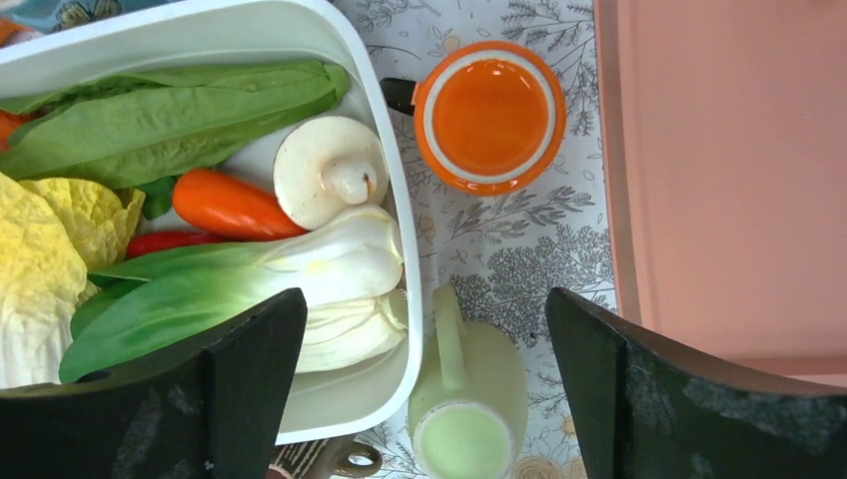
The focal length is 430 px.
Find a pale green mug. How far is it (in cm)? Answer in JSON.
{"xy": [468, 399], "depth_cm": 23.7}
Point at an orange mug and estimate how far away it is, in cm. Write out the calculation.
Position in the image: (486, 104)
Edge pixels: (418, 146), (561, 90)
Span in the image = sqrt((561 - 418)^2 + (146 - 90)^2) = 154 px
True span: about 8.1 cm
Distance = focal length * true span / span in the image = 430 * 8.1 / 154 = 22.6 cm
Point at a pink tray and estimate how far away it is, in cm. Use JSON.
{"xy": [724, 69], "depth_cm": 27.5}
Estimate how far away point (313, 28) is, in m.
0.260
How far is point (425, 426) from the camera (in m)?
0.240
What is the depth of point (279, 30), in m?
0.270
